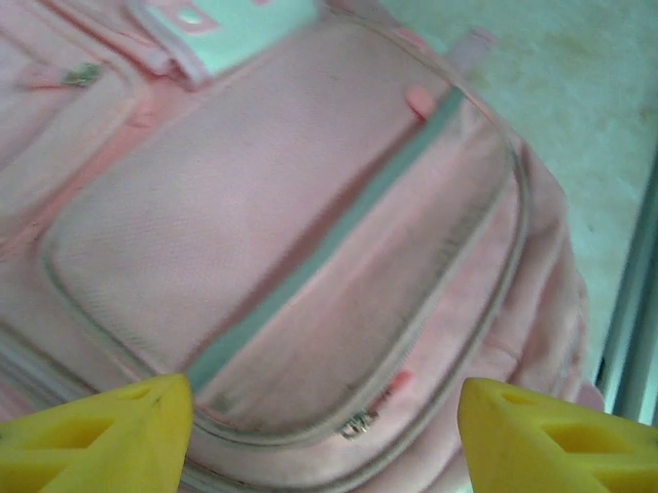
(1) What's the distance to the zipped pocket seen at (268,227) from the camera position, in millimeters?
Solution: 170 mm
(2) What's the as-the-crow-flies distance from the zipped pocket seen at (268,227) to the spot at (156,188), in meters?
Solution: 0.049 m
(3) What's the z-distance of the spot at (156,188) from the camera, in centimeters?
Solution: 16.7 cm
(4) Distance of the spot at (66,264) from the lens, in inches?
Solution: 5.8 in
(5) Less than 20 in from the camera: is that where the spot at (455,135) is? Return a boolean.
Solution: True
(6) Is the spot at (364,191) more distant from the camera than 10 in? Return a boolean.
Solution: False
